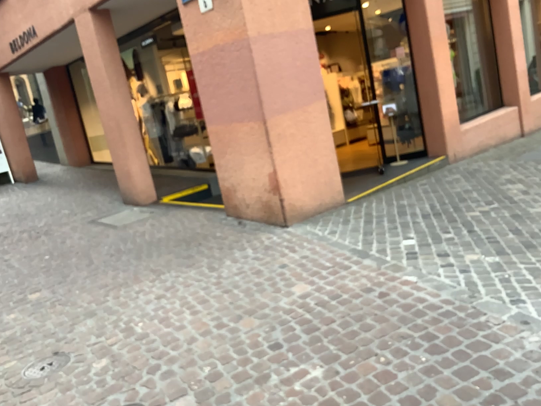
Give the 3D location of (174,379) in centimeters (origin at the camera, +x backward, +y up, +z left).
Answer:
(-285, -94, 51)

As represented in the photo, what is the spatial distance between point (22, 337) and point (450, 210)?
373cm

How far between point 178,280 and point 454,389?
8.10ft

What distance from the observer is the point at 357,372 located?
2.58 metres

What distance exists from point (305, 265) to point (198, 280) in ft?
2.77

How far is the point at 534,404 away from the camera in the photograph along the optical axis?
84.4 inches

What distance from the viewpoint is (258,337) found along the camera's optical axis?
311cm

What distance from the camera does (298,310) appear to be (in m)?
3.36

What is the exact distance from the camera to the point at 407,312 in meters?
3.04

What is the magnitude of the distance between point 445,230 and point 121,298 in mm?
2638

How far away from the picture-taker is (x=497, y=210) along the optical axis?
15.7 feet

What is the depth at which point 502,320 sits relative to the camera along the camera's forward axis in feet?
9.10

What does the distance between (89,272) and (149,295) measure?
1066mm

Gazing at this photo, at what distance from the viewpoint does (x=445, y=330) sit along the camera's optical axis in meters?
2.78

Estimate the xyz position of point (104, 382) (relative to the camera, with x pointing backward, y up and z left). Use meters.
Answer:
(-2.96, -0.99, 0.92)

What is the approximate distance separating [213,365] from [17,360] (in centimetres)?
141

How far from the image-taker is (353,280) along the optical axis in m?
3.65

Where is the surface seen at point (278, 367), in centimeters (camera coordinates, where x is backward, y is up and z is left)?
(-276, -85, -4)
